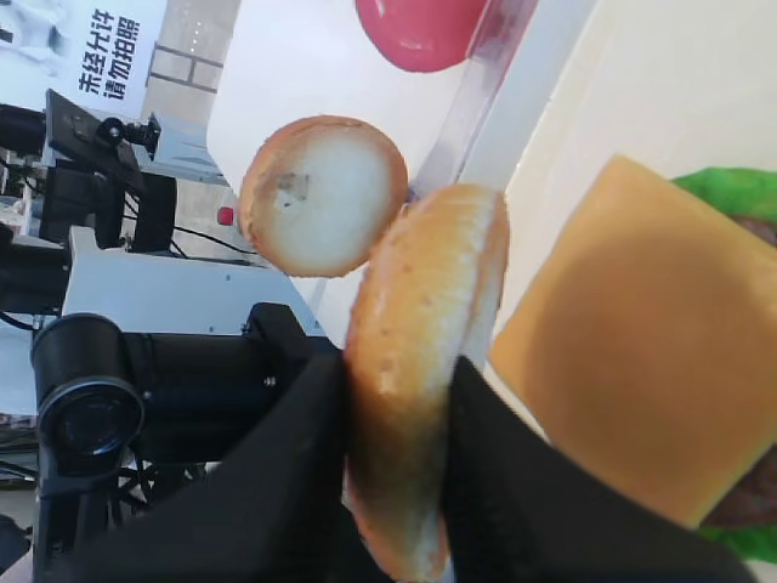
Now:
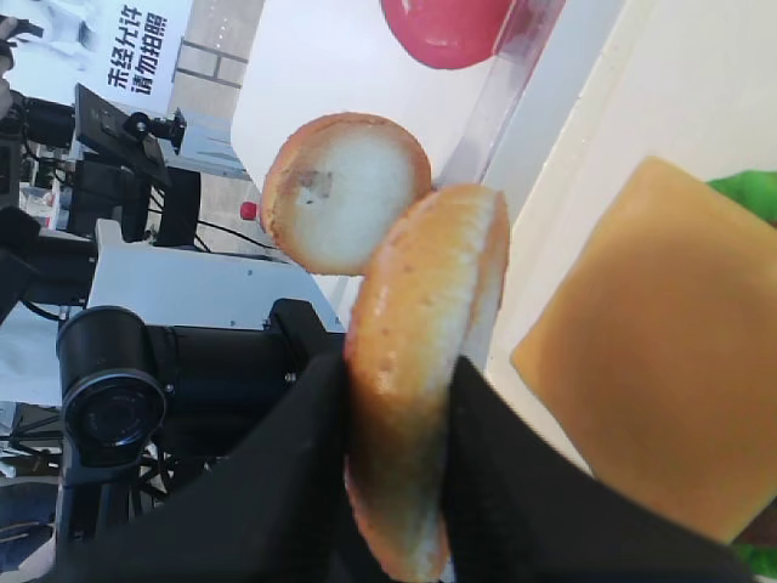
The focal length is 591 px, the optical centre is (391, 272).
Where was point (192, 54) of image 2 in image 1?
[166, 58]
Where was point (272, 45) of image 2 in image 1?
[247, 49]
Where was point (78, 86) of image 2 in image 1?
[49, 92]
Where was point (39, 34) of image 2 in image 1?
[8, 39]
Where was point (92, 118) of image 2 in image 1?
[64, 124]
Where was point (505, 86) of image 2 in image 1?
[479, 89]
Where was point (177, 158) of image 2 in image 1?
[152, 164]
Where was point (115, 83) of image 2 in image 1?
[87, 88]
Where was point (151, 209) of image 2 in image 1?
[125, 215]
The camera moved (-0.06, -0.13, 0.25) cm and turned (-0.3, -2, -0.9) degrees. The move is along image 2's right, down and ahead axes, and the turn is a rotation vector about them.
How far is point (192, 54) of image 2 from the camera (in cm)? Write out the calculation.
Same point in image 1: (166, 58)
Lens distortion: small
Without the rotation = (166, 58) rotated by (0.3, 2, 0.9) degrees = (192, 54)
Parallax in x = 192 − 192 = 0 px, too small to triangulate
Depth ≈ 276.8 cm
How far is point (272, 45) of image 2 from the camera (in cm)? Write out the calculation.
Same point in image 1: (247, 49)
Lens distortion: small
Without the rotation = (247, 49) rotated by (0.3, 2, 0.9) degrees = (272, 45)
Parallax in x = 272 − 272 = 0 px, too small to triangulate
Depth ≈ 61.3 cm
